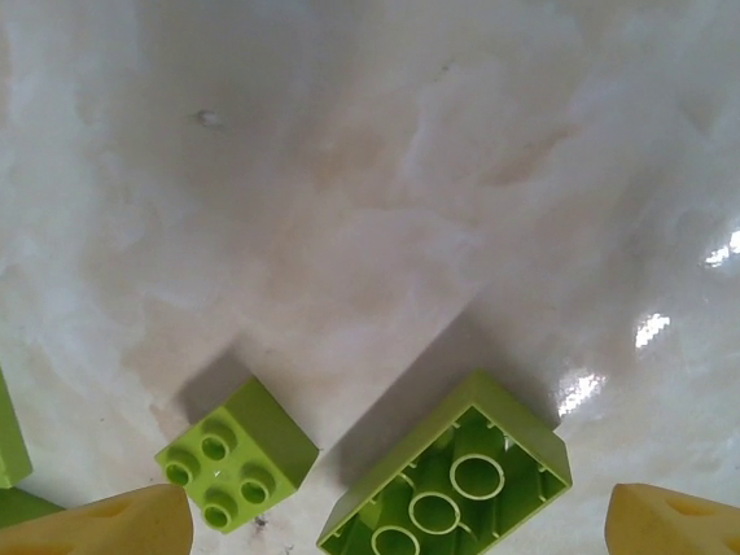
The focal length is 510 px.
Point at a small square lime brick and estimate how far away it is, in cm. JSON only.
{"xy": [236, 470], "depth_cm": 13.9}
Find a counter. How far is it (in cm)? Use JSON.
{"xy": [499, 156], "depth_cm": 12.0}
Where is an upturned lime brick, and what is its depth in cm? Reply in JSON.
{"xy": [445, 508], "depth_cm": 13.5}
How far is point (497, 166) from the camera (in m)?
0.120
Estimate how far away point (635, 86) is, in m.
0.109
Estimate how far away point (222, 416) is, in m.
0.136
